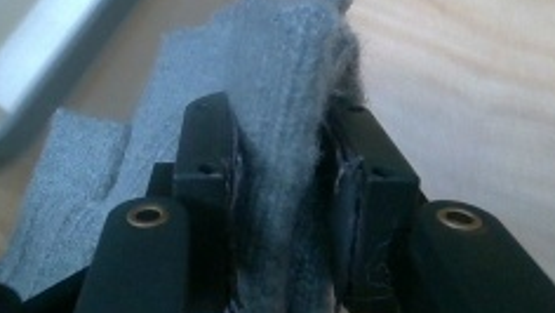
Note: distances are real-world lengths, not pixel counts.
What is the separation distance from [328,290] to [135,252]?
0.04 meters

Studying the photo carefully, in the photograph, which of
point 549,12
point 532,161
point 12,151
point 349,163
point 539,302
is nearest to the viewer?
point 539,302

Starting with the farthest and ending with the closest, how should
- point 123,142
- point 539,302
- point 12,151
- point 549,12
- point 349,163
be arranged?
point 549,12, point 12,151, point 123,142, point 349,163, point 539,302

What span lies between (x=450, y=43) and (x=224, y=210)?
0.614 ft

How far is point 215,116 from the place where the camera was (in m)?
0.10

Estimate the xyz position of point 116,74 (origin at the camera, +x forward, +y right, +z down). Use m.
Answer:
(0.209, -0.068, -0.035)

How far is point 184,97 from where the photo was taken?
0.490 feet

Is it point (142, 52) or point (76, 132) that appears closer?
point (76, 132)

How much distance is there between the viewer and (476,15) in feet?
0.77

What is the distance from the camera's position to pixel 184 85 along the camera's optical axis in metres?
0.15

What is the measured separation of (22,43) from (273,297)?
32.0 cm

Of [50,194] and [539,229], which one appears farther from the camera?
[539,229]

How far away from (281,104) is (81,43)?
0.409 feet

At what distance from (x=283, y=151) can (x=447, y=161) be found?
139 millimetres

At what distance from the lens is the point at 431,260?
0.224 ft

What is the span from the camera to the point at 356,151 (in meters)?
0.08

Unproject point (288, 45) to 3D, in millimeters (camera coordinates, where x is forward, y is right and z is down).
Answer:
(93, 2, -20)

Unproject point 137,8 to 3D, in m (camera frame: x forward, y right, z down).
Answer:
(0.201, -0.058, -0.061)

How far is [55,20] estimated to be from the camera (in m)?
0.33

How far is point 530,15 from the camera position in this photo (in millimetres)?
227

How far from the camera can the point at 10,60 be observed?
0.33 metres

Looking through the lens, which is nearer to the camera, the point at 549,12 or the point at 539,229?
the point at 539,229
